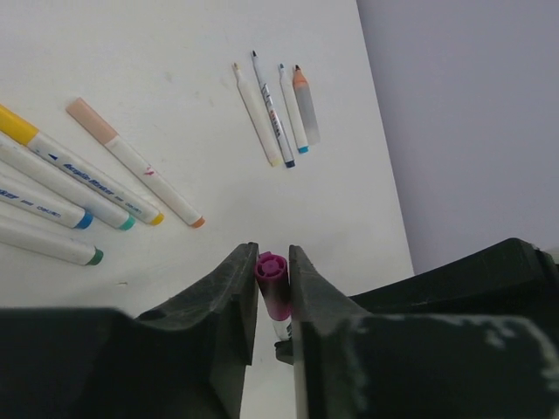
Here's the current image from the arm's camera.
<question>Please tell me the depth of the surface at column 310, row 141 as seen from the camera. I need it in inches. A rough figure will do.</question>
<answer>around 17 in</answer>
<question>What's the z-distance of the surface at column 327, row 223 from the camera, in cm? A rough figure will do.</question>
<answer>around 46 cm</answer>
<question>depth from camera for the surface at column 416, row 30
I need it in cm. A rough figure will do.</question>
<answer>around 68 cm</answer>
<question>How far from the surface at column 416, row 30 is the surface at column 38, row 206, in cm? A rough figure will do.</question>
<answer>around 73 cm</answer>
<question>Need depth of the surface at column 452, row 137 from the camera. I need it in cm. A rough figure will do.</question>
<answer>around 67 cm</answer>
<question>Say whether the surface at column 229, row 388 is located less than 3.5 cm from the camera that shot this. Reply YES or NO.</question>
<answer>NO</answer>
